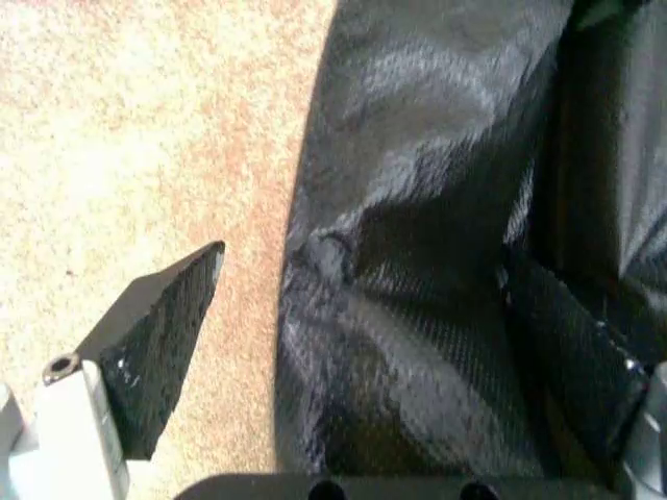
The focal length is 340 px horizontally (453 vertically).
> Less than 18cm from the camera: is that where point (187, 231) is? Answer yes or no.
No
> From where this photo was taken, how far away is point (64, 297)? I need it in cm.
About 31.1cm
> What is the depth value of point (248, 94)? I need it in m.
About 0.355m
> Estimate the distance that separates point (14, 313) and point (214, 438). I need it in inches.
About 8.0in
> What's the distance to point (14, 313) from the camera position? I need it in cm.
About 30.5cm
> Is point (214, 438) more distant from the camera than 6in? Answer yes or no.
Yes
